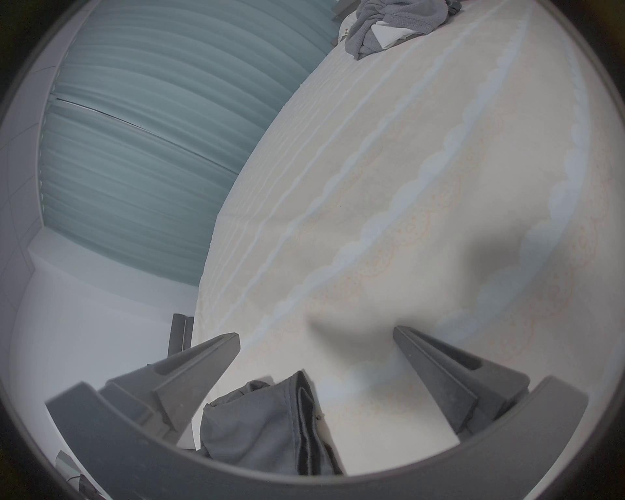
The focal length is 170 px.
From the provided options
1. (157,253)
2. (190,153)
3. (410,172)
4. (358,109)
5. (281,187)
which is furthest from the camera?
(157,253)

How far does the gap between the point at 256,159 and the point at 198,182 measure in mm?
957

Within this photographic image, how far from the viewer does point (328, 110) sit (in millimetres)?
244

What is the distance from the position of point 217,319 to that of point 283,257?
266 millimetres

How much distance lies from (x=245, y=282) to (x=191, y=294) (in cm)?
227.4

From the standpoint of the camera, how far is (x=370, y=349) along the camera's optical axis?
0.084 meters

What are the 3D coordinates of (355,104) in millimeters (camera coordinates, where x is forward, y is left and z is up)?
(181, -60, 199)

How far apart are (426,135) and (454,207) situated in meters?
0.065

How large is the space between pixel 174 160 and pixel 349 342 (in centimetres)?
168.9

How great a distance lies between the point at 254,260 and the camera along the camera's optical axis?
253 millimetres

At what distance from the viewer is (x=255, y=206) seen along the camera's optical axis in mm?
347

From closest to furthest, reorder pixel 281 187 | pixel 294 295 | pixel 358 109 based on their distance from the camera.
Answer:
1. pixel 294 295
2. pixel 358 109
3. pixel 281 187

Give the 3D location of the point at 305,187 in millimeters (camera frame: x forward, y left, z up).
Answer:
(200, 8, 78)

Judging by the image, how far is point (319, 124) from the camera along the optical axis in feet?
0.809

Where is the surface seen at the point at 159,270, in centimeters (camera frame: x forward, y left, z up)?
(166.9, 191.8, -24.1)

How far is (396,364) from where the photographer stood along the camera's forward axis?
0.232 feet

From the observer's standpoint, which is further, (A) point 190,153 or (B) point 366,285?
(A) point 190,153

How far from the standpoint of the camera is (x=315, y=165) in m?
0.202

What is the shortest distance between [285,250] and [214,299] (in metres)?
0.337

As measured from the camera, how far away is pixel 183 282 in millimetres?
1917

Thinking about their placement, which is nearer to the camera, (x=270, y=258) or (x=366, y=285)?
(x=366, y=285)

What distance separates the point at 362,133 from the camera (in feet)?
0.493

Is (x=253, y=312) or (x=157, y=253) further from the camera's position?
(x=157, y=253)
